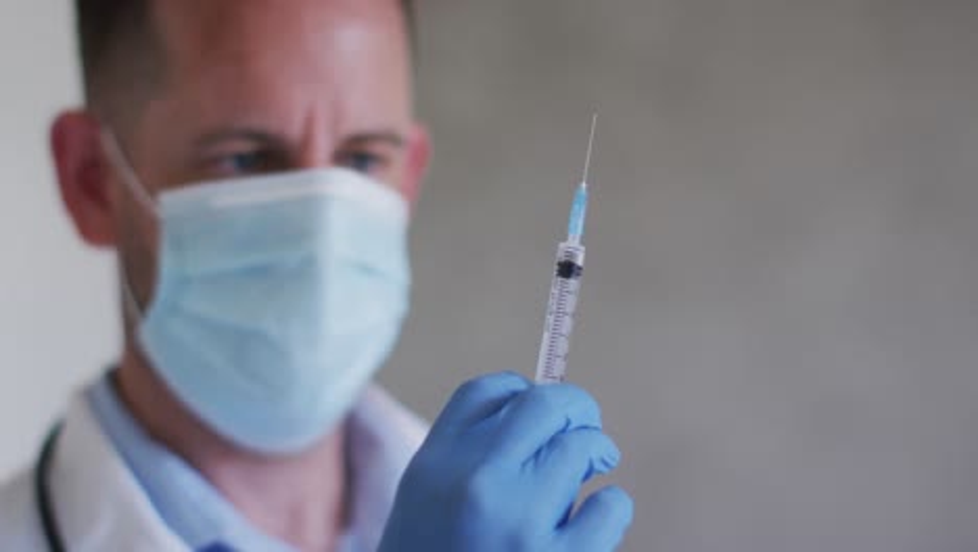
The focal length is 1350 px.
**Which sits closer to the camera, the syringe at (565,287) or the surface at (362,448), in this frame?**
the syringe at (565,287)

**Which is the far one, the face mask at (272,297) or the surface at (770,385)?**
The surface at (770,385) is further.

**Give me the depth of the surface at (44,157). [cm]**
Maybe 59.2 cm.

**In this picture, how far from the camera is the surface at (893,49), in cm?**
The camera is 71.4 cm from the surface at (893,49).

**Tell me how far it is between the surface at (893,49) and the syringe at (565,287). [cm]**
~27.5 cm

**Estimate how far the surface at (770,385) lies from the face mask at (272,297) in the physical scene. [cm]**
They're about 30.0 cm apart.

